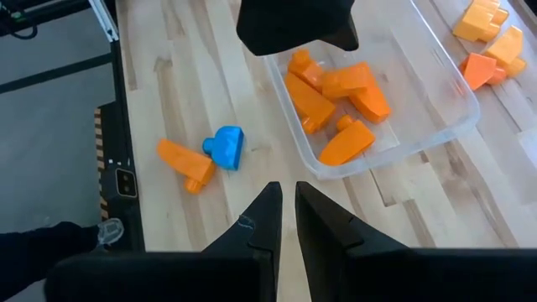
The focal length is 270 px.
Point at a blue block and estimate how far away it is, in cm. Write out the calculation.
Pixel: (222, 147)
Edge pixels: (219, 165), (225, 125)
Apparent size = √((225 − 219)² + (165 − 125)²) = 40 px
Real size ≈ 6.3 cm
Depth = focal length × real size ÷ apparent size = 270 × 6.3 ÷ 40 = 42.5 cm
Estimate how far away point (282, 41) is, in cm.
15.7
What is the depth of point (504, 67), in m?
0.41
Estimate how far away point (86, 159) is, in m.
1.44
